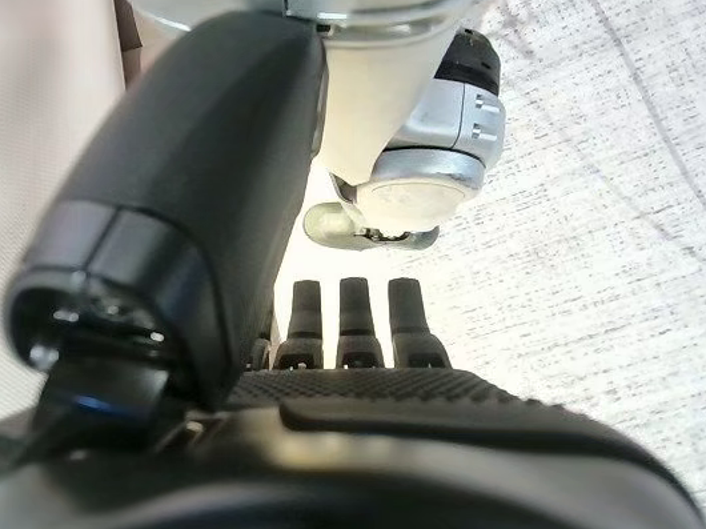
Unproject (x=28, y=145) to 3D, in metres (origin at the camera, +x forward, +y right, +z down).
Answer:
(0.297, -0.265, -0.098)

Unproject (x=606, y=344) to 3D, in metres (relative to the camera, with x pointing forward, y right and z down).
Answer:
(0.602, 0.338, 0.109)

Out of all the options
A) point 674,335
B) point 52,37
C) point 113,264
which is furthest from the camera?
point 674,335

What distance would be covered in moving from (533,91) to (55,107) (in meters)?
0.601

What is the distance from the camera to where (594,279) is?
23.90 inches

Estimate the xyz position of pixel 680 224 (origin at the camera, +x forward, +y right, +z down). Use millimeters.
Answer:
(598, 425, -52)

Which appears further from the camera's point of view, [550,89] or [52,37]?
[550,89]

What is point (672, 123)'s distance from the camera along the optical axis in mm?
602

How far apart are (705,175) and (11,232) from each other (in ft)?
2.589

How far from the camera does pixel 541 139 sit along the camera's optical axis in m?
0.619

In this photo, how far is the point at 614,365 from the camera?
1.965 feet

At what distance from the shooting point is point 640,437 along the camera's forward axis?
1.937 ft

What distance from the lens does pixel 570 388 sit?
605mm

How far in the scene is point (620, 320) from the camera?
60.1 cm

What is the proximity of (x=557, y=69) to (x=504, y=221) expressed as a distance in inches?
8.67

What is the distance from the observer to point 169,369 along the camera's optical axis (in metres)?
0.049

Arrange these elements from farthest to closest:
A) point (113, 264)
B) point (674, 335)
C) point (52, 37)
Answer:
point (674, 335) > point (52, 37) > point (113, 264)

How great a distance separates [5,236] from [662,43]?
0.795 metres

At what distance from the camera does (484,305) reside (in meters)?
0.623

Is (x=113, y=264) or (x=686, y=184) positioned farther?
(x=686, y=184)

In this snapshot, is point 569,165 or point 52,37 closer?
point 52,37

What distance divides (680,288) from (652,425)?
7.26 inches

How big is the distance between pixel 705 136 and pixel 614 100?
0.394 feet
